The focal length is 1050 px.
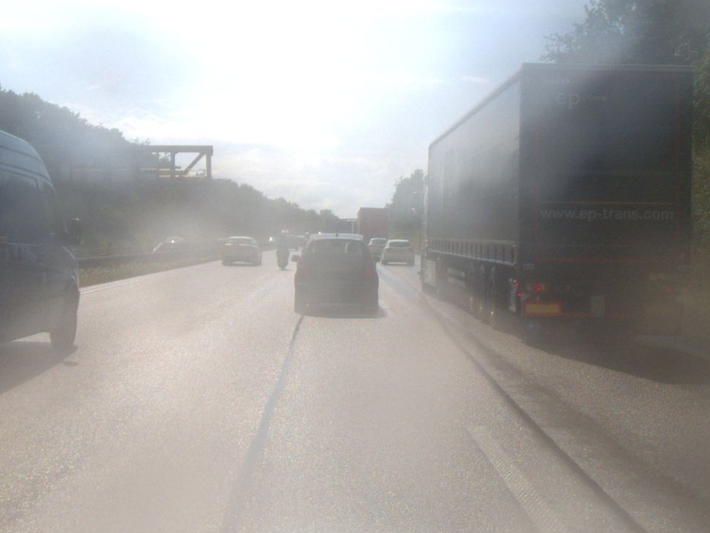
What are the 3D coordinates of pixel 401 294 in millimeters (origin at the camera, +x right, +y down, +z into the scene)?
(1237, 718, 28145)

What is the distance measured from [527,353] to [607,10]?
38.0 m

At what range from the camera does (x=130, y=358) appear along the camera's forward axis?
1325cm

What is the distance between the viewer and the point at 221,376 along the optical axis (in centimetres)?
1164

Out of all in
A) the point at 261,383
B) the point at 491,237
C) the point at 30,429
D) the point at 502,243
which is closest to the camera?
the point at 30,429

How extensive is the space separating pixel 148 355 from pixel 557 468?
744 cm

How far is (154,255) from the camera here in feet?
153

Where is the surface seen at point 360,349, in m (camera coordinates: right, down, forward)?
(0.08, 1.08, 14.46)

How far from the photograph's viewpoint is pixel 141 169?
261 ft

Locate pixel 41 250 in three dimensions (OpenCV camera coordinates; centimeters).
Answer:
(-379, -18, 1271)

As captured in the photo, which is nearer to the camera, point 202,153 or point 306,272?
point 306,272

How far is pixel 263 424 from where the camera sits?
882 cm

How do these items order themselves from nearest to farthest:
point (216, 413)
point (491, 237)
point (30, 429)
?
point (30, 429)
point (216, 413)
point (491, 237)

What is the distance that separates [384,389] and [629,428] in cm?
289

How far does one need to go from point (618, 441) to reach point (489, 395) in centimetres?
227

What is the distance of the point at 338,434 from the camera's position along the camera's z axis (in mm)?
8222

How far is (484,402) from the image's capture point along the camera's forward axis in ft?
32.0

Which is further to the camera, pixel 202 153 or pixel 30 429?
pixel 202 153

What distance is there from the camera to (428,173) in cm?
3002

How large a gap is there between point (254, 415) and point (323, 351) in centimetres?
536

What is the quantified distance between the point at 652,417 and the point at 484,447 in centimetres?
212

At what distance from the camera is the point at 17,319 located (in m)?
11.7

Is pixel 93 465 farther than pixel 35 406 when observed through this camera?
No
